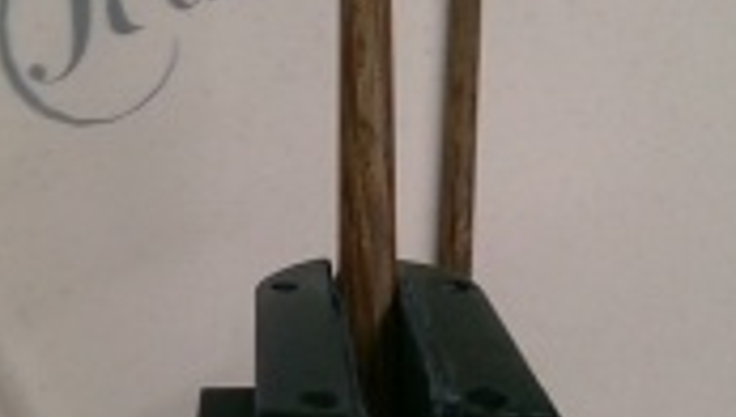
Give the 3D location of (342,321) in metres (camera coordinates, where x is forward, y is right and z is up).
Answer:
(0.095, -0.003, -0.012)

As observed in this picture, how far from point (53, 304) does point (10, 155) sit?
0.023m

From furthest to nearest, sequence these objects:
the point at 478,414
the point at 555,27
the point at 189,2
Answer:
1. the point at 555,27
2. the point at 189,2
3. the point at 478,414

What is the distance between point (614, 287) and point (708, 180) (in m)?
0.036

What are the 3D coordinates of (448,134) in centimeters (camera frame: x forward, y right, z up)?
(17.7, 1.4, 1.3)

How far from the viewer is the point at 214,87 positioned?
156 mm

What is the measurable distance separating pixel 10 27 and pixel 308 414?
93mm

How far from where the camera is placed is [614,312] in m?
0.192

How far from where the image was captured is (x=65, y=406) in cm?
13.4

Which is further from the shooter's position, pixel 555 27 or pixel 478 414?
pixel 555 27

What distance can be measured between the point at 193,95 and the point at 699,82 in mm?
115

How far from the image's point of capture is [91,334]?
13.9 cm

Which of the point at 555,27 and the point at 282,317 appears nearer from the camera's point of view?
the point at 282,317

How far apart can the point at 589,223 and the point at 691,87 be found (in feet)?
0.139

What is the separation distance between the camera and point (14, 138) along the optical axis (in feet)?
0.452

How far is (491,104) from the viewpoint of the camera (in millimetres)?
183

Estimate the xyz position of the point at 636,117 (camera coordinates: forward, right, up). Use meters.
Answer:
(0.201, 0.054, 0.018)

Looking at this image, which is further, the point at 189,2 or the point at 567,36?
the point at 567,36

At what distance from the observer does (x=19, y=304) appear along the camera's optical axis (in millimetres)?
134

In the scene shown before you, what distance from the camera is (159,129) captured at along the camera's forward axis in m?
0.150

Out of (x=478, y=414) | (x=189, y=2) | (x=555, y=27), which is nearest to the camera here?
(x=478, y=414)

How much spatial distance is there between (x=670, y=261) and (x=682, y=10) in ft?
0.178

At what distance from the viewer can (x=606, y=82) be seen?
19.8 centimetres
